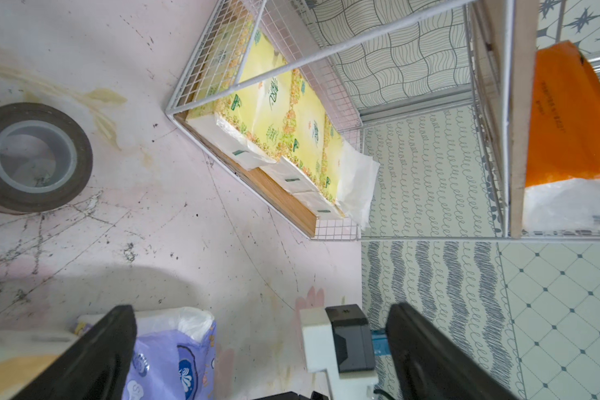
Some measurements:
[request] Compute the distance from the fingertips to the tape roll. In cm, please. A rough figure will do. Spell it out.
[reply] fifteen centimetres
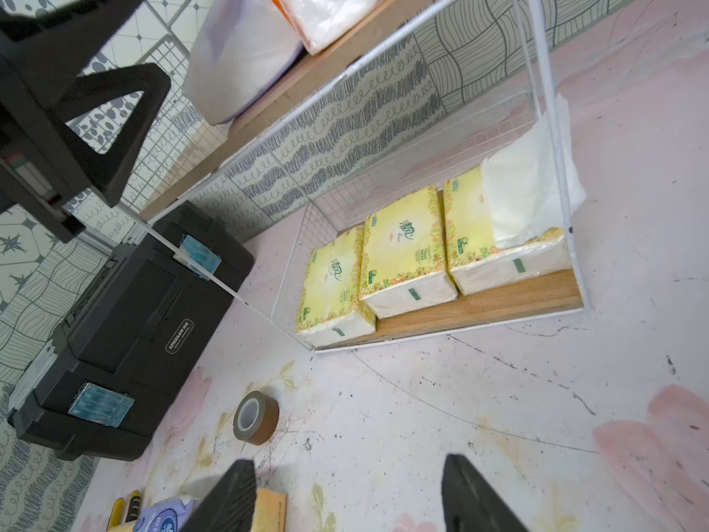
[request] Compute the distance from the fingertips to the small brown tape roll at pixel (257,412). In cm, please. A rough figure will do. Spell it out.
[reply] thirty-five centimetres
